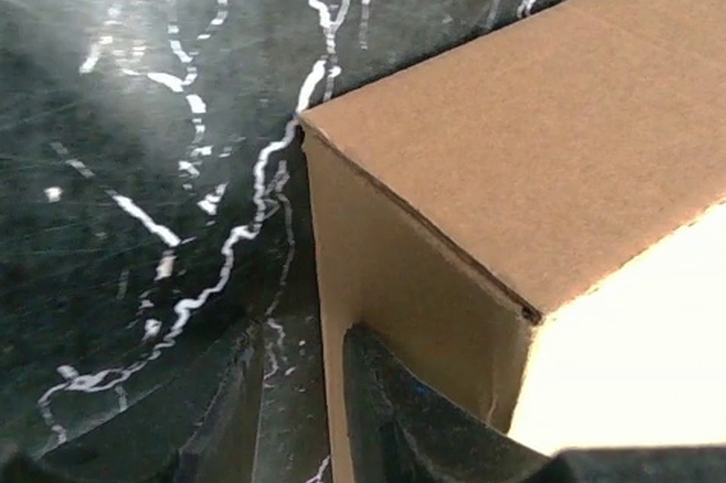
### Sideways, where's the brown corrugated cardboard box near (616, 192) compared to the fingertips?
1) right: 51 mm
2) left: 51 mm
1

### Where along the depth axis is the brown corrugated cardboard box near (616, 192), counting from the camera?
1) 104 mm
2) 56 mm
1

